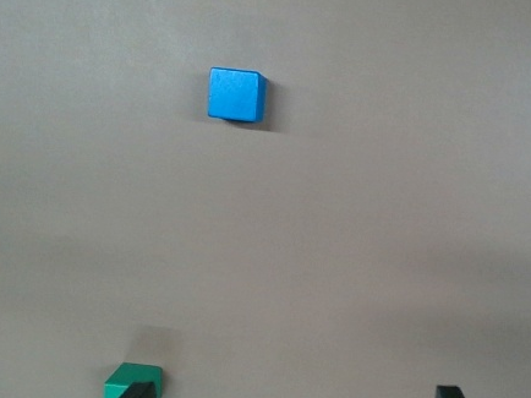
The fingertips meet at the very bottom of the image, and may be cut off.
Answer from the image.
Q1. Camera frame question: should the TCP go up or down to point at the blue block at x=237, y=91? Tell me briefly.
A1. Go up.

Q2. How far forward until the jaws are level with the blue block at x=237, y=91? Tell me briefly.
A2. That'd be 12.9 inches.

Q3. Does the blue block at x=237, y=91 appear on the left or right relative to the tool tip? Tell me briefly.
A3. Left.

